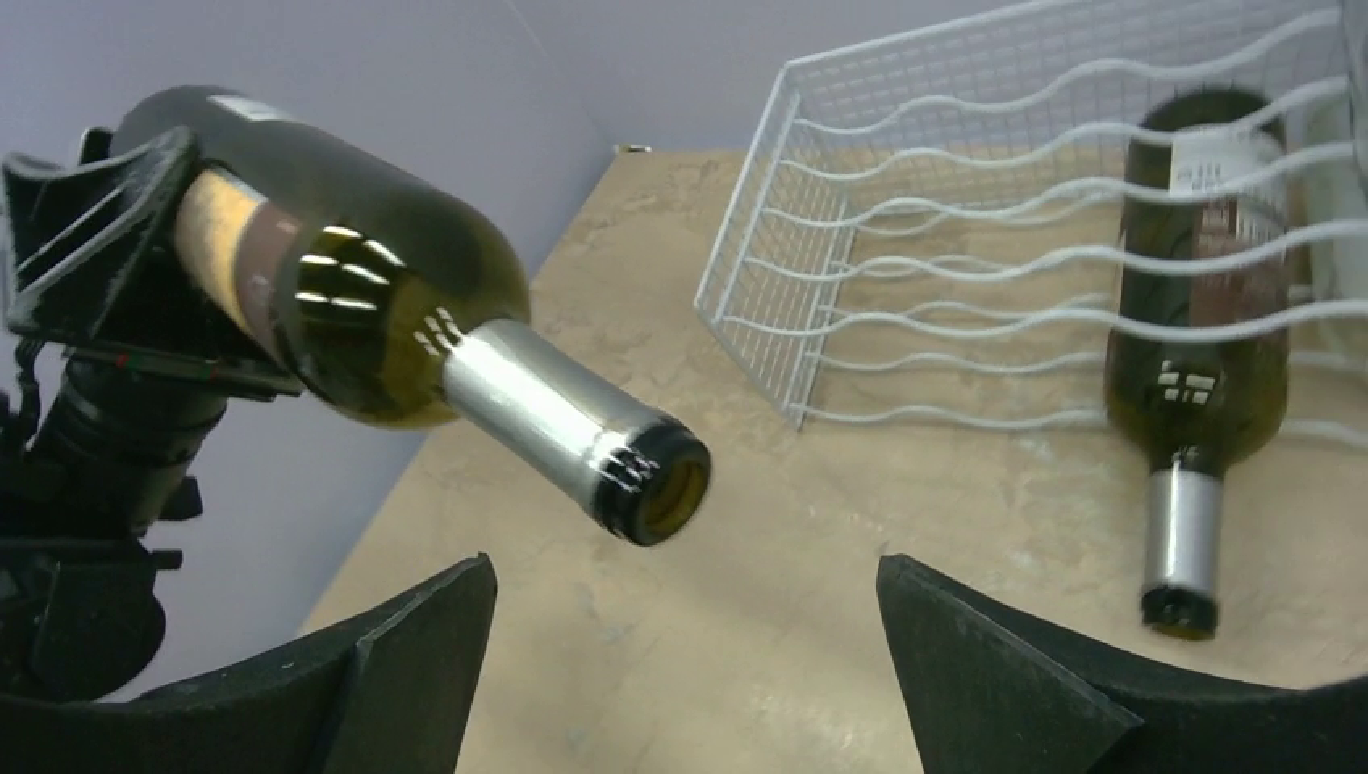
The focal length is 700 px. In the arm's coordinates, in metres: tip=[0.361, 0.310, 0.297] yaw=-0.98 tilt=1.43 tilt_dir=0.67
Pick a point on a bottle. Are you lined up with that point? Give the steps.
Bottle: at (358, 270)
Spot straight below the gripper: below the image
Gap right in the image ≈ -0.068 m
Gap up in the image ≈ 0.078 m
Image right, in the arm's axes = (cos(yaw), sin(yaw)) = (cos(-0.98), sin(-0.98)) = (0.557, -0.830)
Image up, in the arm's axes = (-sin(yaw), cos(yaw)) = (0.830, 0.557)
Move = gap right × image right + gap up × image up = -0.068 × (0.557, -0.830) + 0.078 × (0.830, 0.557) = (0.027, 0.100) m
New position = tip + move = (0.361, 0.310) + (0.027, 0.100) = (0.388, 0.410) m
Distance to move = √(0.027² + 0.100²) = 0.104 m
Lined up (within 0.02 m)? 0.104 ≥ 0.02, so no
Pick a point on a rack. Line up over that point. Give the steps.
Rack: at (918, 258)
Spot straight below the gripper: below the image
Gap right in the image ≈ 0.050 m
Gap up in the image ≈ 0.339 m
Image right, in the arm's axes = (cos(yaw), sin(yaw)) = (cos(-0.98), sin(-0.98)) = (0.557, -0.830)
Image up, in the arm's axes = (-sin(yaw), cos(yaw)) = (0.830, 0.557)
Move = gap right × image right + gap up × image up = 0.050 × (0.557, -0.830) + 0.339 × (0.830, 0.557) = (0.309, 0.147) m
New position = tip + move = (0.361, 0.310) + (0.309, 0.147) = (0.670, 0.457) m
Distance to move = √(0.309² + 0.147²) = 0.342 m
Already lined up (within 0.02 m)? 0.342 ≥ 0.02, so no
